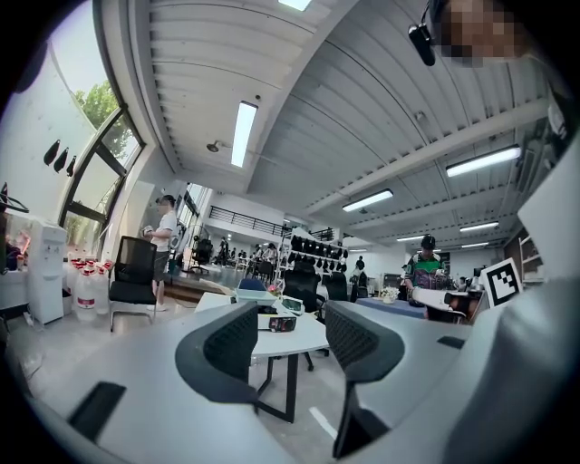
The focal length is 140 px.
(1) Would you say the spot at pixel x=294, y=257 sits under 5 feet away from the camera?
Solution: No
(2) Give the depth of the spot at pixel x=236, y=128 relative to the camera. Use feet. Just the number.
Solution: 4.6
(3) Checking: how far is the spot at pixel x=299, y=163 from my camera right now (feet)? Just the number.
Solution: 8.0
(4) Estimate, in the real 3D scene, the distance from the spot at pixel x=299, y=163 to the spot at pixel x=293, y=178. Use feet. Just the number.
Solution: 1.6
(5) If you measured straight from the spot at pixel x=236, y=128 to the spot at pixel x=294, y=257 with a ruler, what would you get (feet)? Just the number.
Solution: 9.3
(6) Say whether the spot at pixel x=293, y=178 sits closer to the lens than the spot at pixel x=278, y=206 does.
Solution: Yes
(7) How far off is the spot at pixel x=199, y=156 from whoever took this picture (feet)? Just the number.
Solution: 8.1
